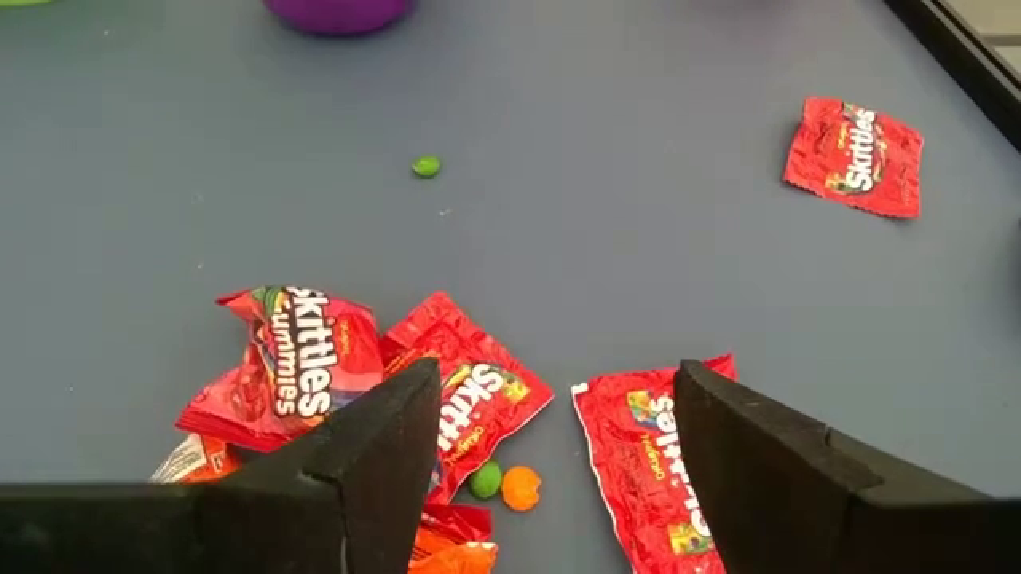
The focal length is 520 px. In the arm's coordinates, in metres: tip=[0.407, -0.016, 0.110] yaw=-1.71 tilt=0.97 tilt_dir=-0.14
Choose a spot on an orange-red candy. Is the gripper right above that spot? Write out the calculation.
Orange-red candy: at (519, 488)
Spot straight below the gripper: (541, 499)
Error right in the picture: about -0.009 m
Error up in the picture: about 0.004 m
Picture right, in the arm's axes = (cos(yaw), sin(yaw)) = (cos(-1.71), sin(-1.71)) = (-0.139, -0.990)
Picture up, in the arm's axes = (-sin(yaw), cos(yaw)) = (0.990, -0.139)
Move = error right * picture right + error up * picture up = -0.009 * (-0.139, -0.990) + 0.004 * (0.990, -0.139) = (0.005, 0.008) m
New position = tip + move = (0.407, -0.016) + (0.005, 0.008) = (0.412, -0.008) m
Distance to move = sqrt(0.005^2 + 0.008^2) = 0.009 m
Lined up (within 0.02 m)? 0.009 < 0.02, so yes
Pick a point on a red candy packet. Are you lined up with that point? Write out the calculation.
Red candy packet: at (855, 150)
Spot straight below the gripper: (541, 499)
Error right in the picture: about 0.191 m
Error up in the picture: about 0.194 m
Picture right, in the arm's axes = (cos(yaw), sin(yaw)) = (cos(-1.71), sin(-1.71)) = (-0.139, -0.990)
Picture up, in the arm's axes = (-sin(yaw), cos(yaw)) = (0.990, -0.139)
Move = error right * picture right + error up * picture up = 0.191 * (-0.139, -0.990) + 0.194 * (0.990, -0.139) = (0.166, -0.216) m
New position = tip + move = (0.407, -0.016) + (0.166, -0.216) = (0.573, -0.232) m
Distance to move = sqrt(0.166^2 + (-0.216)^2) = 0.272 m
Lined up (within 0.02 m)? 0.272 >= 0.02, so no
